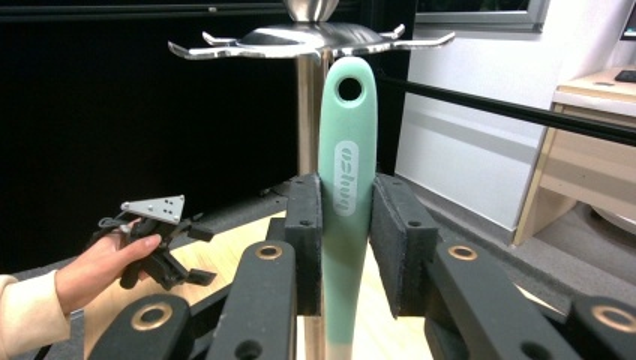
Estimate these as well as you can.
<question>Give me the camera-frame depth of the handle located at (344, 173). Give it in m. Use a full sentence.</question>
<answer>The estimated depth of the handle located at (344, 173) from the camera is 0.097 metres.</answer>
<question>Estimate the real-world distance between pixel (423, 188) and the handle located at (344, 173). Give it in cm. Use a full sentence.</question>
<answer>The straight-line distance between pixel (423, 188) and the handle located at (344, 173) is 185.4 centimetres.</answer>
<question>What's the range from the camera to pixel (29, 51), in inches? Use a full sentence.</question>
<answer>Pixel (29, 51) sits 40.4 inches from the camera.</answer>
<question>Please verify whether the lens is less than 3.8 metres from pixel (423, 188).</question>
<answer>yes</answer>
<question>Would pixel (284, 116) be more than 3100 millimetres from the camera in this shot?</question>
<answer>no</answer>
